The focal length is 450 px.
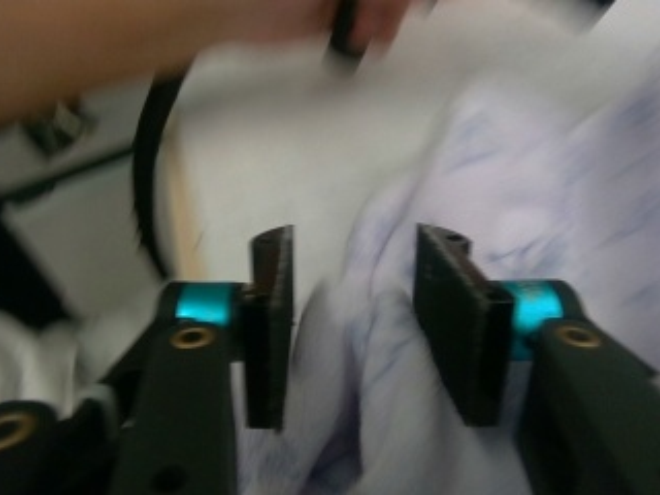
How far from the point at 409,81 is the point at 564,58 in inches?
3.59

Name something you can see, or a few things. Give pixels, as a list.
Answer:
- blurred cloth [595,186]

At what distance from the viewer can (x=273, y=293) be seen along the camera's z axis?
76 millimetres

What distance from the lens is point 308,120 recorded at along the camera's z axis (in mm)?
286

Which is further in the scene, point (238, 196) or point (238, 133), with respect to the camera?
point (238, 133)

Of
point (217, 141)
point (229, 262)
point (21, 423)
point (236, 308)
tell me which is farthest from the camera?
point (217, 141)

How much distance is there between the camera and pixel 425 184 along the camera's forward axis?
0.218 metres

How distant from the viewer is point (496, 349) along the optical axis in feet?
0.242

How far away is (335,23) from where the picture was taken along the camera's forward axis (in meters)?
0.258

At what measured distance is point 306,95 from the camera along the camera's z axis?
1.001 ft

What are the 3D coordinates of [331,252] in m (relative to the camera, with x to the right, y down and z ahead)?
(0.000, 0.002, 0.215)

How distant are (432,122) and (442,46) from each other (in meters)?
0.085

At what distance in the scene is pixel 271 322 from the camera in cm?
7.3

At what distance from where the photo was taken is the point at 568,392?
5.7 centimetres

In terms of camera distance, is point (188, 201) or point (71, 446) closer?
point (71, 446)

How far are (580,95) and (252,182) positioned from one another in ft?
0.615

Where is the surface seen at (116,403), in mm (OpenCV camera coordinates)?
(-29, 21, 60)

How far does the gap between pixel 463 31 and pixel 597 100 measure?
4.45 inches
